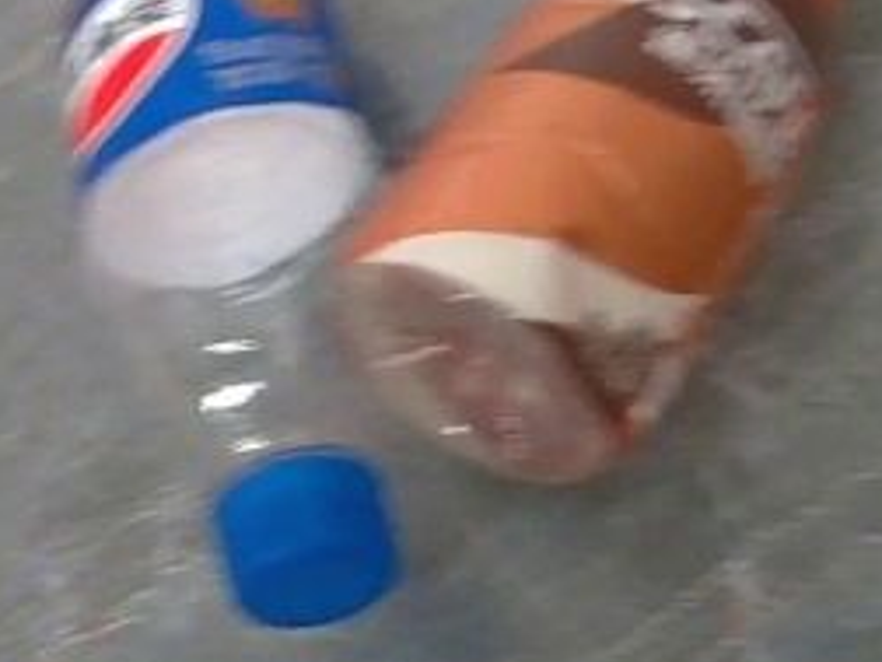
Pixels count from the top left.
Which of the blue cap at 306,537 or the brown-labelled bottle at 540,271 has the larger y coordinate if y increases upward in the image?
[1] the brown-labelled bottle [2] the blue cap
1
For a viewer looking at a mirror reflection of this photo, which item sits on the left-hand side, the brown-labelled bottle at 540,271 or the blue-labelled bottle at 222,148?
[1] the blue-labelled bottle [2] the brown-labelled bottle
2
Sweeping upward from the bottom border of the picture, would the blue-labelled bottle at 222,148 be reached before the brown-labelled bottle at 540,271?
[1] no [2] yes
1
